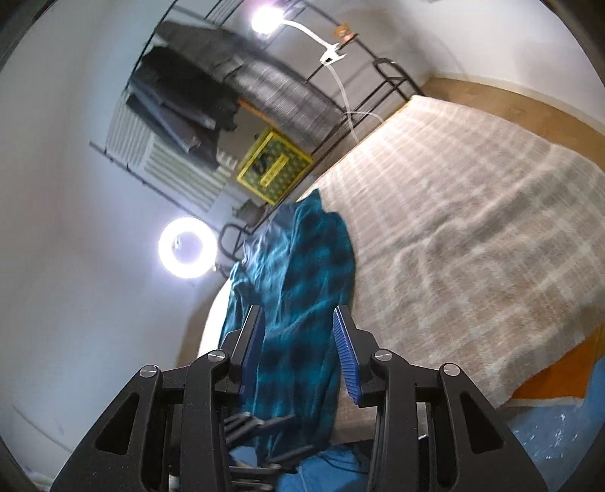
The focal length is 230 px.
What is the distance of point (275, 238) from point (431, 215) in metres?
0.469

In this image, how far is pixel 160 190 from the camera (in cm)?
131.6

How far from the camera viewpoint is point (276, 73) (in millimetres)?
790

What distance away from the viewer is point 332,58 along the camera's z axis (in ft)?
2.414

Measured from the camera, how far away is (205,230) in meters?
1.013

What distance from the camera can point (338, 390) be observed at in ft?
0.807

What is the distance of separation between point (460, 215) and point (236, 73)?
0.978m

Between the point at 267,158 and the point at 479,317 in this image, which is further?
the point at 267,158

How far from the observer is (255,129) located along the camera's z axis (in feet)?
4.021

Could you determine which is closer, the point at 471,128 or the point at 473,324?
the point at 473,324

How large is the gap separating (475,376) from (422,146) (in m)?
0.392

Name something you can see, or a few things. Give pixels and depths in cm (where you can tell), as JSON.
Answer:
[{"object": "black metal clothes rack", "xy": [380, 69], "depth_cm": 94.5}, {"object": "glowing white ring light", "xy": [187, 252]}, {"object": "beige checked woven blanket", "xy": [472, 235], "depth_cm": 20.5}, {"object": "pale wall", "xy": [68, 189]}]

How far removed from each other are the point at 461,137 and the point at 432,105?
187mm

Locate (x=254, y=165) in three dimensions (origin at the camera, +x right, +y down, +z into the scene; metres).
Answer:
(-0.232, -0.447, 1.124)

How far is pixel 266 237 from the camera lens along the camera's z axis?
0.714m

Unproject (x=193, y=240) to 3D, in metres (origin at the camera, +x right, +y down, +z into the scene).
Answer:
(-0.496, -0.051, 1.001)

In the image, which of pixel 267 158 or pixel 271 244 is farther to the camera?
pixel 267 158

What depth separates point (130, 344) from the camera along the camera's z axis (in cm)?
195.0
